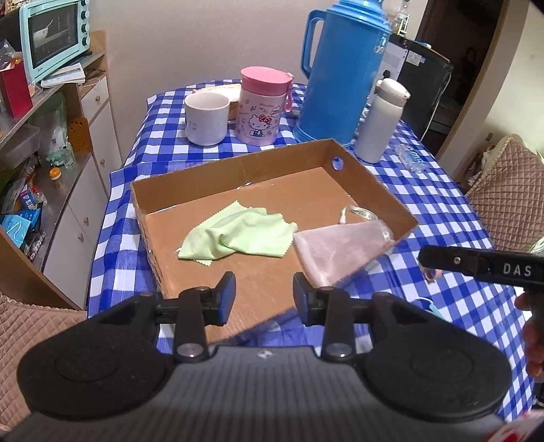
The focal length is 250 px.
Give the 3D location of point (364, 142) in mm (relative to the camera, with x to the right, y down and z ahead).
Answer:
(211, -155, 493)

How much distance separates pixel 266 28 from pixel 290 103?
72.5 cm

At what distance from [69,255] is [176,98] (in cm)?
63.7

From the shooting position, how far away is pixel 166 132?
46.7 cm

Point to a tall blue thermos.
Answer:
(343, 68)

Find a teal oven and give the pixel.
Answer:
(51, 34)

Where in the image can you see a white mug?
(205, 117)

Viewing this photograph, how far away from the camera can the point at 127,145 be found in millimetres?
1192

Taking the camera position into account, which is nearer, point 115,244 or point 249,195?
point 115,244

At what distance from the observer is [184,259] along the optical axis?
29.4 cm

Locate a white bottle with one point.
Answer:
(380,119)

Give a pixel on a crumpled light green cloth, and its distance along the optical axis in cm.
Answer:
(237, 234), 30.8 cm

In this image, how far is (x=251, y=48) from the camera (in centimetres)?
94.6

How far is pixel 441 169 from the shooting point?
58.3cm

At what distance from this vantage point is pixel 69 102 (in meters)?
0.656

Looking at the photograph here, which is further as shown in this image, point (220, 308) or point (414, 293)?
point (414, 293)

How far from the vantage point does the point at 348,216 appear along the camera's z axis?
386 mm

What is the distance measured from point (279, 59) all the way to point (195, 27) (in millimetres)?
412

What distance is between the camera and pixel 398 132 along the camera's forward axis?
68.0cm

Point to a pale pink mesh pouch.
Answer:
(336, 248)

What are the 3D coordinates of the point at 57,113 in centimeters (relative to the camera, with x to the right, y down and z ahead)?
(-75.4, -37.4, 63.4)

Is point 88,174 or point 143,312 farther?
point 88,174

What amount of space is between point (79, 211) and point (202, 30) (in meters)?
0.884
